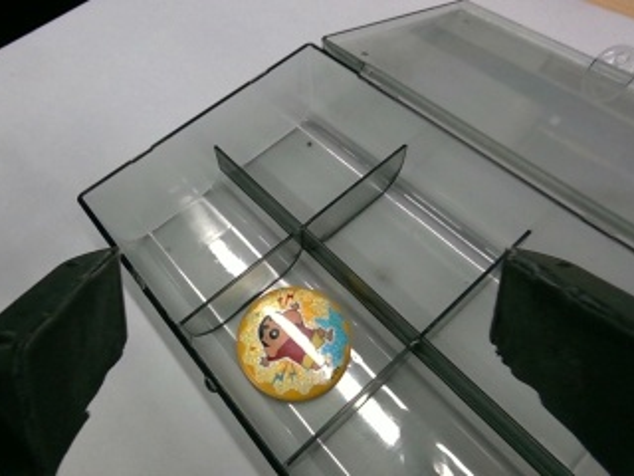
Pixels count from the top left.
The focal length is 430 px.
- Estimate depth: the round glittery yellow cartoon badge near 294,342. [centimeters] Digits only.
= 16.3
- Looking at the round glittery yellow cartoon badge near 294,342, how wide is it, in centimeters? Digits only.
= 4.2
